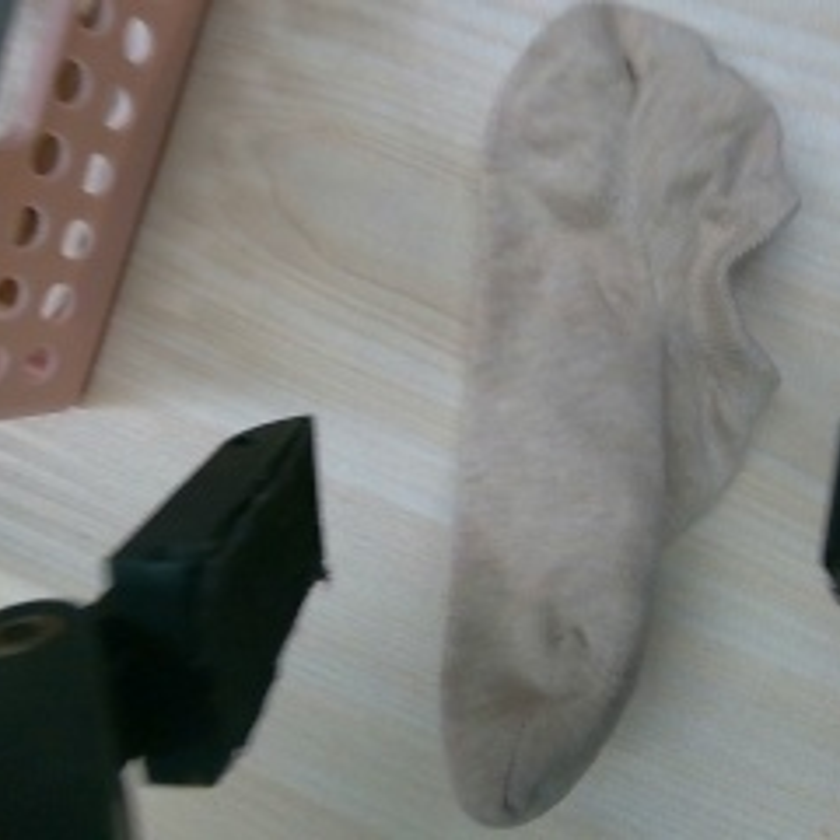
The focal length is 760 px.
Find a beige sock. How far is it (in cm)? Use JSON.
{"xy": [638, 194], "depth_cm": 17.7}
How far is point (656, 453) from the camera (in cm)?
18.0
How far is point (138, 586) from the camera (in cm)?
6.6
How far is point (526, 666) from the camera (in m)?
0.187
